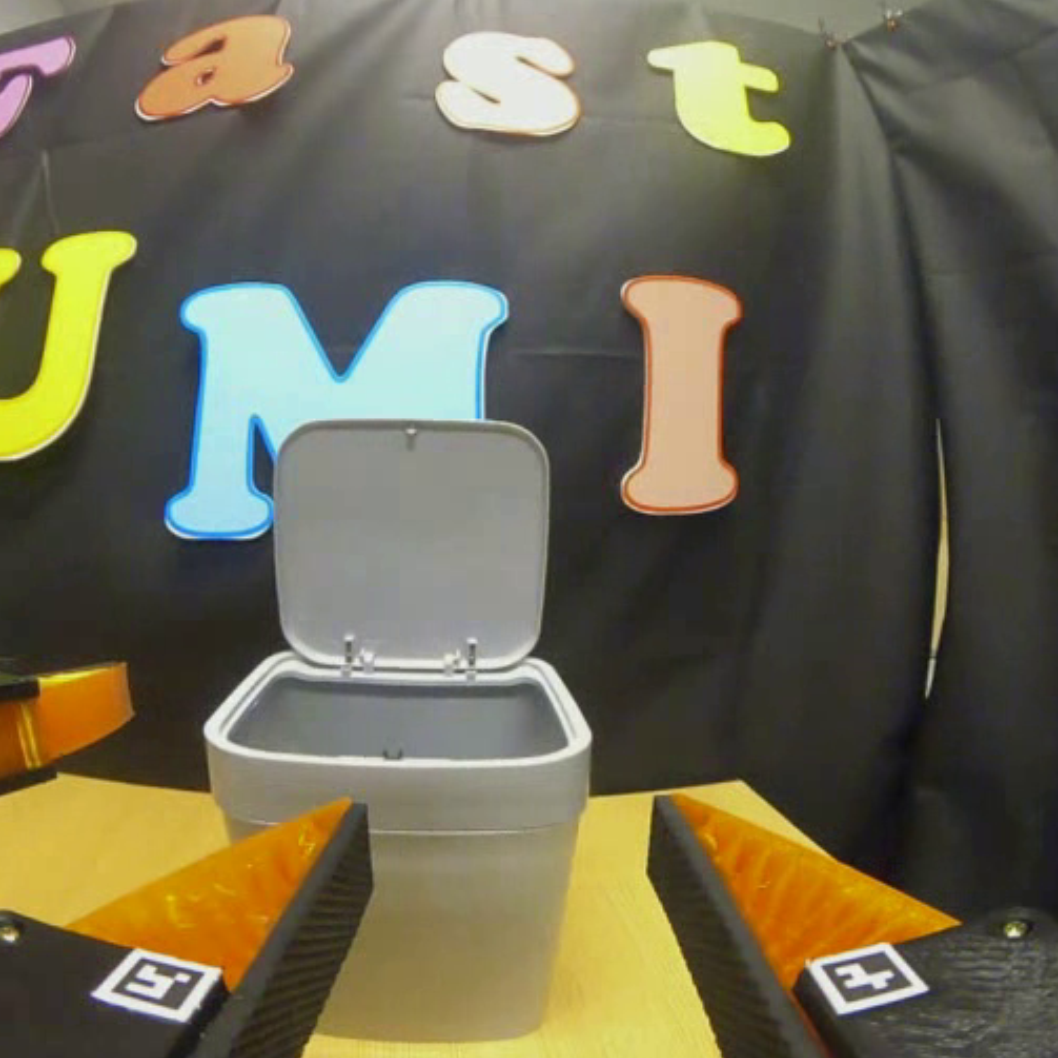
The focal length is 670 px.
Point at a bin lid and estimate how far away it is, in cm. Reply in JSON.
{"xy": [411, 495], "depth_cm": 44.4}
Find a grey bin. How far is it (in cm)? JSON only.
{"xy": [421, 720], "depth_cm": 45.5}
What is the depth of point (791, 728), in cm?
76.2
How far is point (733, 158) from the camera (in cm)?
72.4
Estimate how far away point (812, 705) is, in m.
0.76
